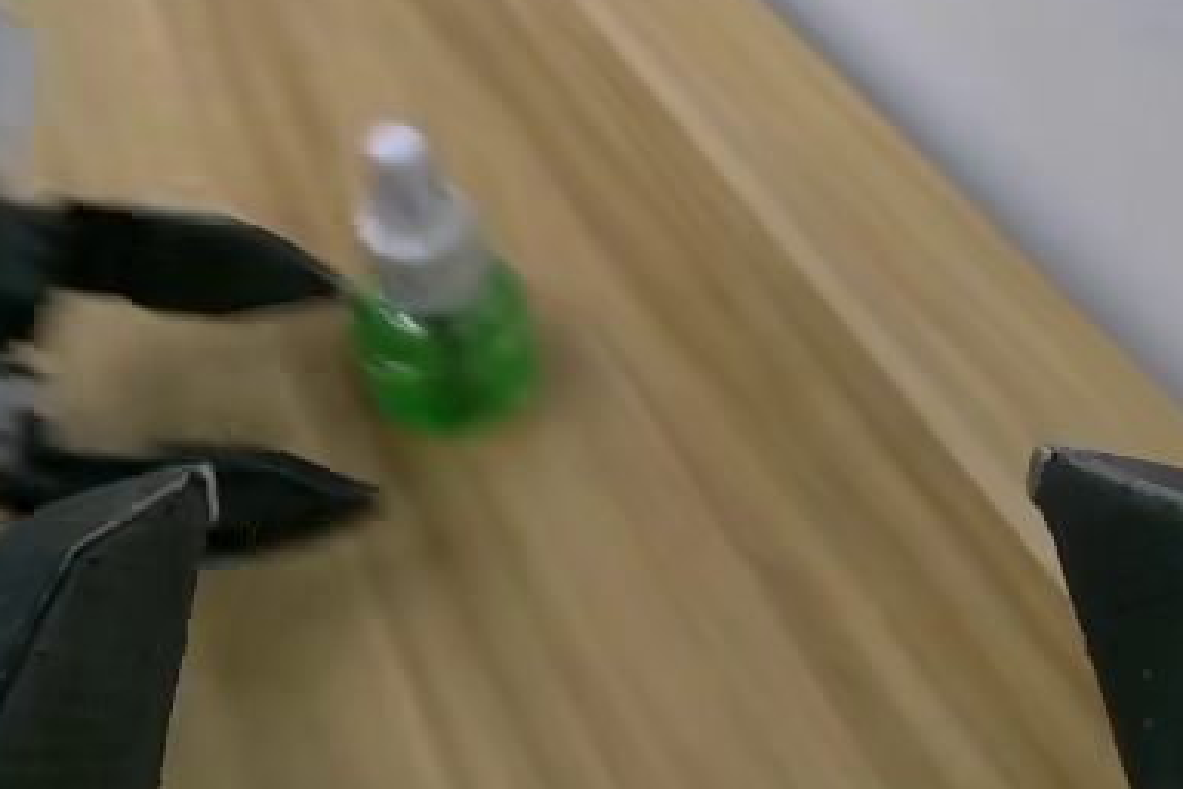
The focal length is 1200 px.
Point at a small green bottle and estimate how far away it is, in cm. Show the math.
Position in the image: (448, 343)
Edges: (363, 291), (501, 260)
Apparent size = sqrt((501 - 363)^2 + (291 - 260)^2) = 141 px
Physical size: about 3.7 cm
Depth = focal length * physical size / apparent size = 1200 * 3.7 / 141 = 31.5 cm
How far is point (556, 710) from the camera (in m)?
0.283
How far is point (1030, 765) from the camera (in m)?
0.260
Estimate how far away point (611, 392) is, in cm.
34.0
